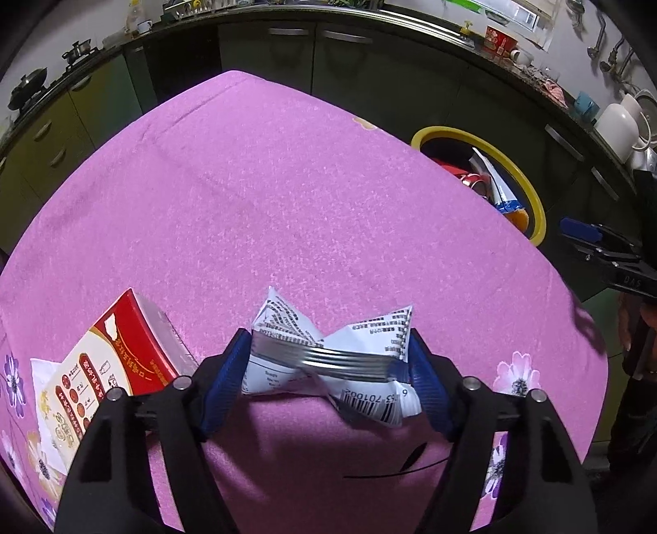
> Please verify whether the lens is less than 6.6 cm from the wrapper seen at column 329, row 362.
Nope.
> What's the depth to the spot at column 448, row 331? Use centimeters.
13.5 cm.
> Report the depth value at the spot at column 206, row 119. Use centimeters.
19.5 cm.
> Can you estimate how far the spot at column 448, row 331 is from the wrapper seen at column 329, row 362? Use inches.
3.1 in.
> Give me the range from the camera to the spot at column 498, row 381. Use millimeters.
121 mm.
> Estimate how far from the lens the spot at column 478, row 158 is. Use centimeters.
28.9 cm.
